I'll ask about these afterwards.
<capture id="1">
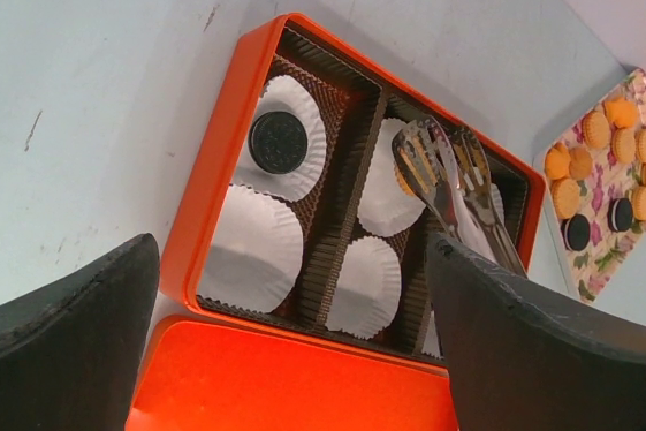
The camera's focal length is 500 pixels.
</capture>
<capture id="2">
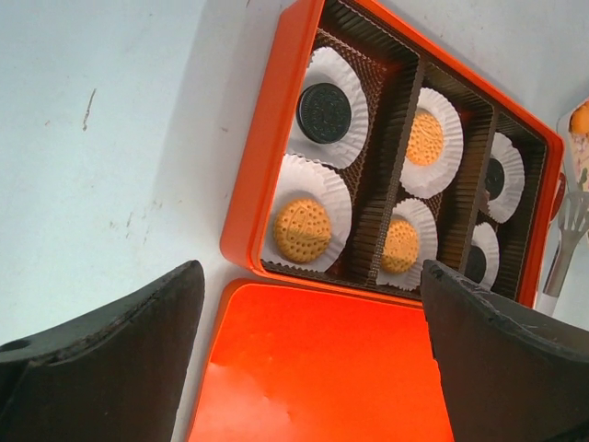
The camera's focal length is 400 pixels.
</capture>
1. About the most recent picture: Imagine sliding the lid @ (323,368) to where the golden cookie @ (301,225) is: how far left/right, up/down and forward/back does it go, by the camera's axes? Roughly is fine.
left 17 millimetres / up 123 millimetres / back 39 millimetres
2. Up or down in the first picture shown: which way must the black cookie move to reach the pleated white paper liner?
down
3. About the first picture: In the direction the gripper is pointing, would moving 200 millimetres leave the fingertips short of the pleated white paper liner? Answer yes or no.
no
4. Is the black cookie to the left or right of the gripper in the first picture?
left
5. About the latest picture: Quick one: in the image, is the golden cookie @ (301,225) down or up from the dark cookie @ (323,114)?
down
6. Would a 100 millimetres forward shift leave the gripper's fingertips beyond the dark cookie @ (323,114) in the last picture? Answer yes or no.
no
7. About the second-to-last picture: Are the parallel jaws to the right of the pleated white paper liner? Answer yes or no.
yes
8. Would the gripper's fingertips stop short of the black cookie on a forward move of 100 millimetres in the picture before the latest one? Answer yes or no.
yes
